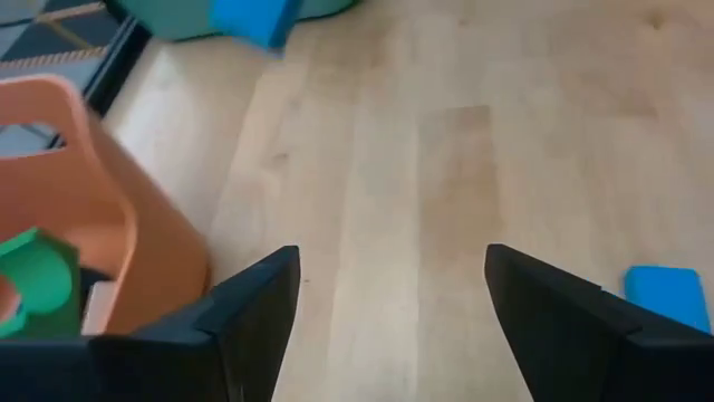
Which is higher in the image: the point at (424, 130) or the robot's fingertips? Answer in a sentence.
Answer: In the image, the point at (424, 130) appears higher than the robot's fingertips.
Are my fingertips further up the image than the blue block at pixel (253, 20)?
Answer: No.
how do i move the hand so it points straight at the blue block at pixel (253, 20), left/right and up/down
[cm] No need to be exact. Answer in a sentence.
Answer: Correction is 5 centimeters left and 7 centimeters up.
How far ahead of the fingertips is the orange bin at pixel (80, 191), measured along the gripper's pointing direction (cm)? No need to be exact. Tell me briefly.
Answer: About 11 centimeters.
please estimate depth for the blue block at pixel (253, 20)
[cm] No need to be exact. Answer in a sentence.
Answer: It's 14 centimeters away.
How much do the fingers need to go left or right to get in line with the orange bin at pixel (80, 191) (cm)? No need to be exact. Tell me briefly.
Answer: Just about 18 centimeters left.
